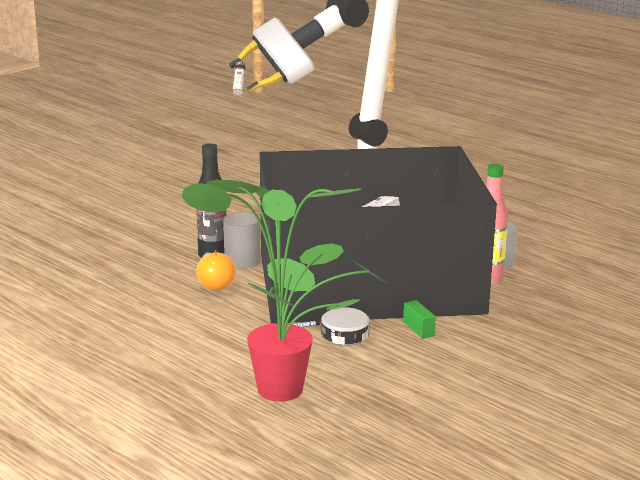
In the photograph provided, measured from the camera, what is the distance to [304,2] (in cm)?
445.5

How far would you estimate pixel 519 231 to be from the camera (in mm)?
2507

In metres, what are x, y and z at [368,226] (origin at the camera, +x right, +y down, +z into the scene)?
(0.085, -0.024, 2.063)

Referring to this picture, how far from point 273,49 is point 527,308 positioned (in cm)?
76.3

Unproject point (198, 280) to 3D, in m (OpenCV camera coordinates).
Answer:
(-0.230, 0.077, 2.231)

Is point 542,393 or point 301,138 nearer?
point 542,393

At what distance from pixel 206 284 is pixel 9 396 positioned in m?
0.46

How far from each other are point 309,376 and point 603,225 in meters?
0.90

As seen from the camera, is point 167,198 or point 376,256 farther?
point 167,198

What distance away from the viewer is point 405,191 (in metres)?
2.37

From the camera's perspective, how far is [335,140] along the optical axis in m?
3.03

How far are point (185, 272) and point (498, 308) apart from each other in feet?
2.01

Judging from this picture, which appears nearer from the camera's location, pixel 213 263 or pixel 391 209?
pixel 391 209

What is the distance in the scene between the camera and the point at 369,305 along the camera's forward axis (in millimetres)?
2127

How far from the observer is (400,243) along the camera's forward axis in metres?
2.08

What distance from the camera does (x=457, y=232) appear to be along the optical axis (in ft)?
6.84

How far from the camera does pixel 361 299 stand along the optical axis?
2120 millimetres

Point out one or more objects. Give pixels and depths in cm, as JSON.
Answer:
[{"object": "battery", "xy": [239, 78], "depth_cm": 245.3}, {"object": "block", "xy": [419, 319], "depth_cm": 206.9}]
